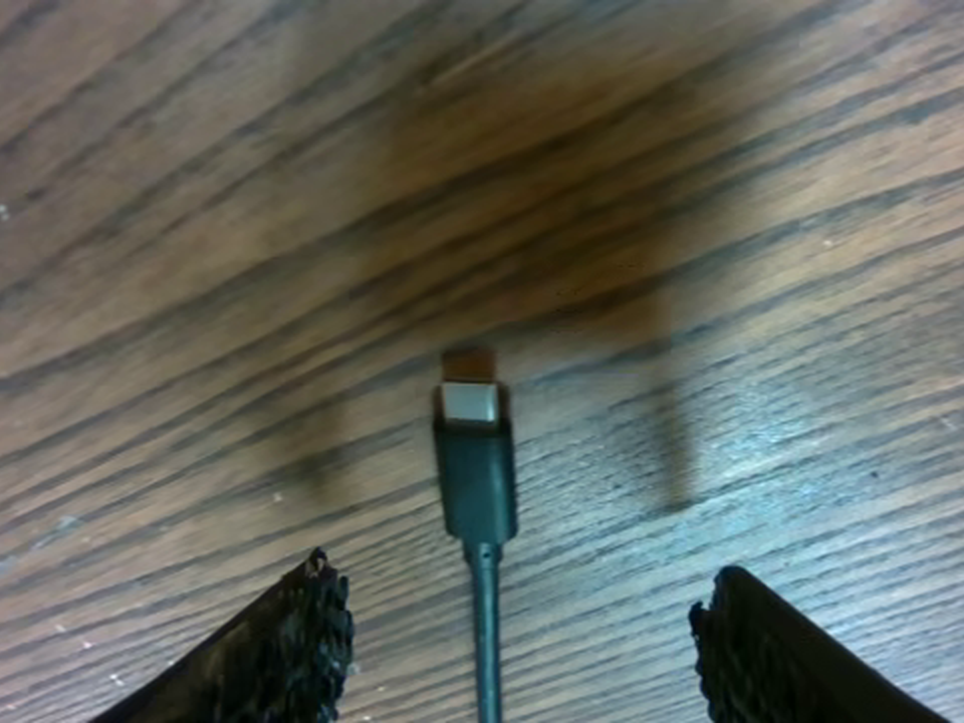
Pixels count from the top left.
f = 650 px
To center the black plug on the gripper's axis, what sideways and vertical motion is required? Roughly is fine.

Translate 1cm left and 2cm up.

